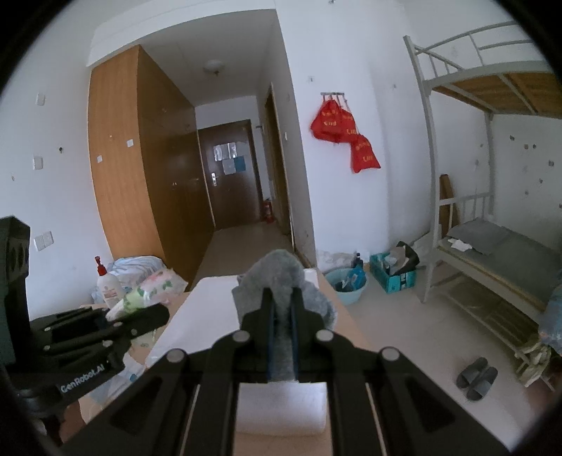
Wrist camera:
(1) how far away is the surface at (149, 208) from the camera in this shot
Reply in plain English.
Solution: It's 1.51 metres away.
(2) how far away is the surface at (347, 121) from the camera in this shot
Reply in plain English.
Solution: It's 1.35 metres away.
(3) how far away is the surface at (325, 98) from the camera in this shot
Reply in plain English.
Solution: It's 1.37 metres away.
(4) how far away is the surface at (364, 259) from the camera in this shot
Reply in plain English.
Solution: It's 1.86 metres away.
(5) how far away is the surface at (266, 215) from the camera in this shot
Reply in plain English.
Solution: It's 4.05 metres away.
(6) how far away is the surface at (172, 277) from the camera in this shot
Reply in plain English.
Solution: It's 0.16 metres away.
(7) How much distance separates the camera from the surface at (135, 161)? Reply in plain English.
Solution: Maybe 1.37 metres.
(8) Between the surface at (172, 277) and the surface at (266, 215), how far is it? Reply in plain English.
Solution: Estimated: 3.93 metres.
